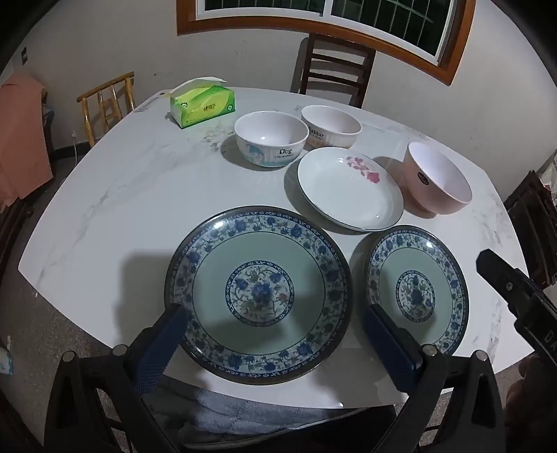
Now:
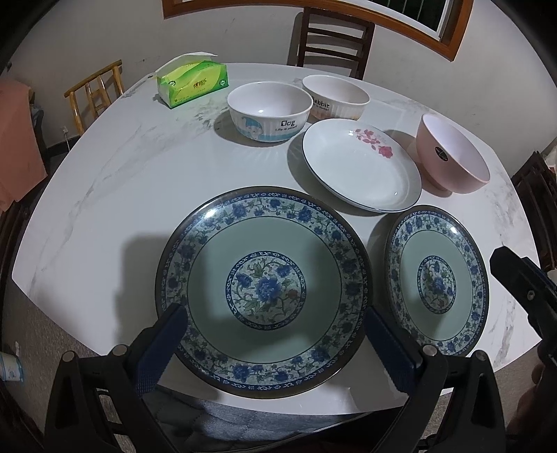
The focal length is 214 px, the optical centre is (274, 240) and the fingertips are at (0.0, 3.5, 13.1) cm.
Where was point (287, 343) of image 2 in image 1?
[276, 339]
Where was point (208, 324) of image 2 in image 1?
[209, 319]
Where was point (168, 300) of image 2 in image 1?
[175, 297]
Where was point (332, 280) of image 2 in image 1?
[317, 287]
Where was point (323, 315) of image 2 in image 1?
[308, 316]
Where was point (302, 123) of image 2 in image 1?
[299, 151]
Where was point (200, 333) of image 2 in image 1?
[201, 326]
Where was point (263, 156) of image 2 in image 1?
[263, 179]
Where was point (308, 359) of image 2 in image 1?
[293, 353]
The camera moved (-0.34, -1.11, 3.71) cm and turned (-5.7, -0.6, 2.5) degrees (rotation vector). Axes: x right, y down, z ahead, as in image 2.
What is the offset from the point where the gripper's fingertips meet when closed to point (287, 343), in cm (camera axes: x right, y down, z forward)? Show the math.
Match in image 1: (276, 339)
Lens distortion: small
With the camera's turn undone = (276, 339) rotated by (5.7, 0.6, -2.5) degrees = (282, 314)
Disparity in y = 314 - 343 = -29 px
Pixels from centre = 314 - 240 = 74 px
Depth = (focal length * move down - pixels from centre * move ahead) / disparity = (214 * (-1.11) - 74 * 3.71) / (-29) = (-237.54 - 274.54) / (-29) = -512.08 / (-29) = 17.7 cm
Right of the camera ≈ 1.2 cm
Down from the camera ≈ 9.3 cm
From the fingertips = (right, down, depth) - fingertips = (1.2, 9.3, 17.7) - (0.0, 3.5, 13.1) = (1.2, 5.8, 4.6) cm
Would the fingertips close on that exact spot? no
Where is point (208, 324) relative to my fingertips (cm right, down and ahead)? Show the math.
Match in image 1: (209, 319)
Lens distortion: small
With the camera's turn undone = (209, 319) rotated by (5.7, 0.6, -2.5) degrees = (216, 298)
Disparity in y = 298 - 324 = -26 px
Pixels from centre = 298 - 240 = 58 px
Depth = (focal length * move down - pixels from centre * move ahead) / disparity = (214 * (-1.11) - 58 * 3.71) / (-26) = (-237.54 - 215.18) / (-26) = -452.72 / (-26) = 17.4 cm
Right of the camera ≈ -5.8 cm
Down from the camera ≈ 7.4 cm
From the fingertips = (right, down, depth) - fingertips = (-5.8, 7.4, 17.4) - (0.0, 3.5, 13.1) = (-5.8, 3.9, 4.3) cm
Would the fingertips close on that exact spot? no
